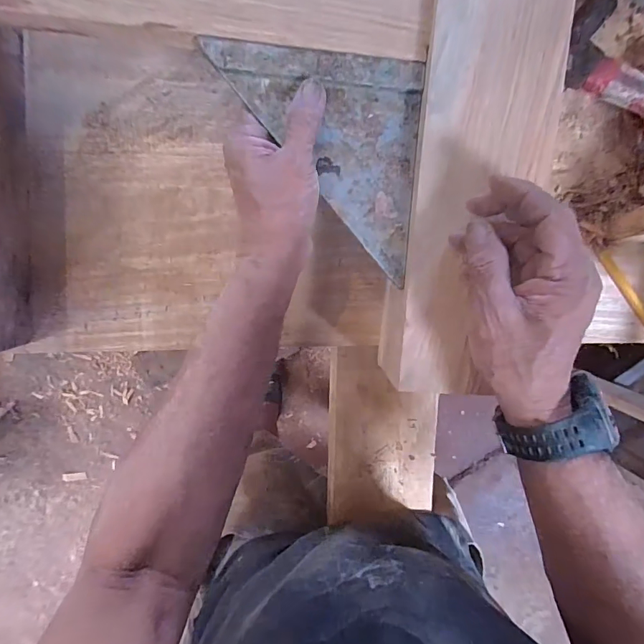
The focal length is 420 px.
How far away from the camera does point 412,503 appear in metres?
0.512

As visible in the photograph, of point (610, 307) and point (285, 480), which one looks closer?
point (610, 307)

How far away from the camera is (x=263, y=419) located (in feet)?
3.427

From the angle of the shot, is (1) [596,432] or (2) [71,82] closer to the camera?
(1) [596,432]

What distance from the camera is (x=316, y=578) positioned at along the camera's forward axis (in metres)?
0.315

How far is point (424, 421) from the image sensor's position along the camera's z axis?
1.631 ft

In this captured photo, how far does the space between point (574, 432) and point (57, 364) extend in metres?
1.281

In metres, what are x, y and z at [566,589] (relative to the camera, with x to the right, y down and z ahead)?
(0.178, 0.194, 0.302)

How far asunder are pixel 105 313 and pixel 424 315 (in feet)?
0.977

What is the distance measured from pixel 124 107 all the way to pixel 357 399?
377mm

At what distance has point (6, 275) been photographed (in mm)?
355

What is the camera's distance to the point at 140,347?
404 mm

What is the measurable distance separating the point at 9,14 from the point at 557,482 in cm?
48.3

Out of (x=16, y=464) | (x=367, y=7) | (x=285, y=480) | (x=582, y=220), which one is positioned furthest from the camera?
(x=16, y=464)

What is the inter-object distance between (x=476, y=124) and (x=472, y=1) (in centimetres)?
8.2

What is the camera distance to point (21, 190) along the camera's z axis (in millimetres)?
365

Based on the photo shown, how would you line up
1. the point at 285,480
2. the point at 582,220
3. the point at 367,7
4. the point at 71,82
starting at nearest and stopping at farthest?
the point at 367,7 < the point at 71,82 < the point at 582,220 < the point at 285,480

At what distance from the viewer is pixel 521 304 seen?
263 millimetres

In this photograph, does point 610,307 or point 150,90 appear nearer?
point 150,90

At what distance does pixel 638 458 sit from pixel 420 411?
811mm

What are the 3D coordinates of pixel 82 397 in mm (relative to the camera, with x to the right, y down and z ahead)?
(-689, 217, 1193)

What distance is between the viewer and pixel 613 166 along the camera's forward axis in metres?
0.413

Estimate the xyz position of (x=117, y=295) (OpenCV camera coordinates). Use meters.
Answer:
(-0.194, -0.025, 0.396)
